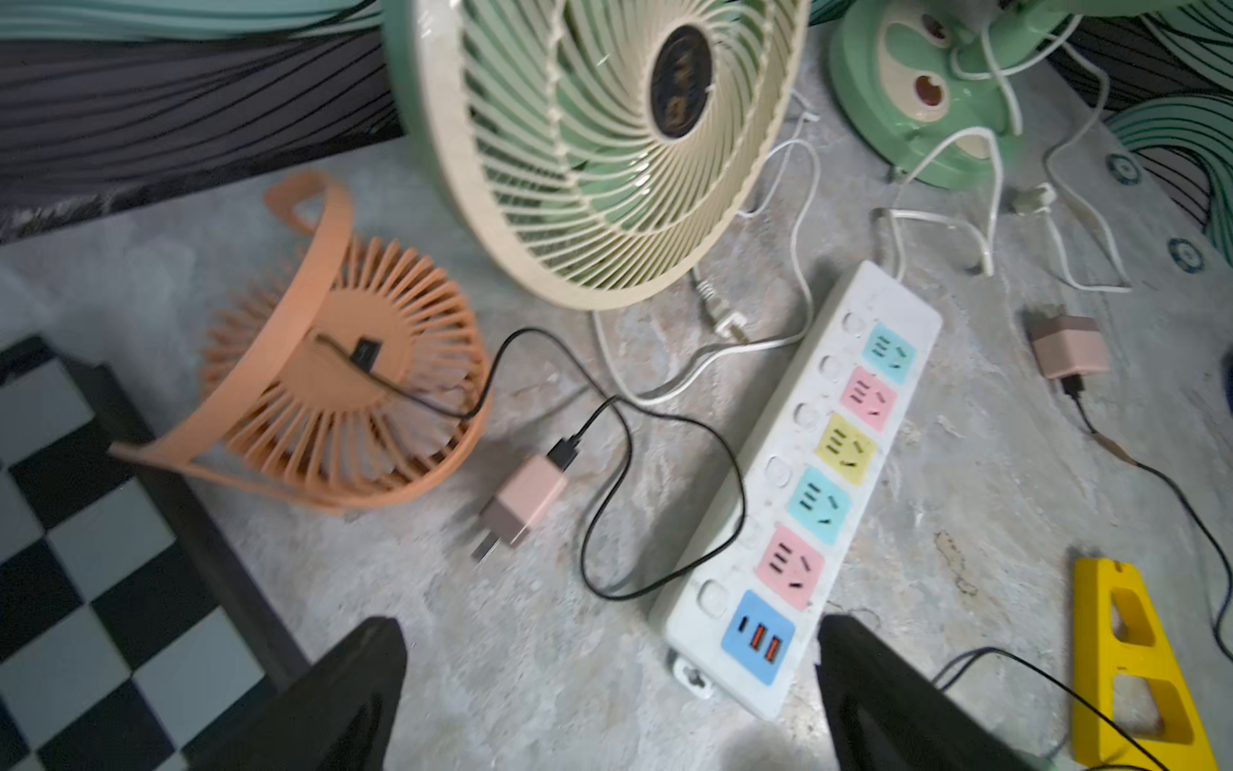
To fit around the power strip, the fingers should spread 82mm.
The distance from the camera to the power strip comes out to 236mm.
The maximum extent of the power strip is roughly 302mm.
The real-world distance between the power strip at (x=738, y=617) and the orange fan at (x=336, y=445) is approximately 219mm.
